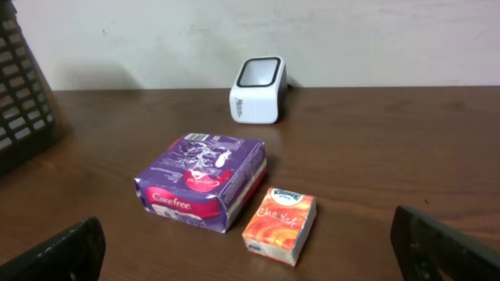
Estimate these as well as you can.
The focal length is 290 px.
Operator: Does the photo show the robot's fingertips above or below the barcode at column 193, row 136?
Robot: below
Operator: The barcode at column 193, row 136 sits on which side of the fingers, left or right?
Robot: left
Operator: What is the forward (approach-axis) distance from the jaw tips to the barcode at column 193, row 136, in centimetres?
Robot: 28.8 centimetres
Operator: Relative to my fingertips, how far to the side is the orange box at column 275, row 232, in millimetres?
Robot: right by 32 millimetres
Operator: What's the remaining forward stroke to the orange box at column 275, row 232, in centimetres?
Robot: 13.5 centimetres
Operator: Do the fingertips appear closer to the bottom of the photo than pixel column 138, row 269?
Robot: no
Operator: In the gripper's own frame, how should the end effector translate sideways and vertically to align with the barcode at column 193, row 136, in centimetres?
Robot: left by 6.8 centimetres, then down by 9.7 centimetres
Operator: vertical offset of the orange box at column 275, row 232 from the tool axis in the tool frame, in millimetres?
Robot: down by 127 millimetres
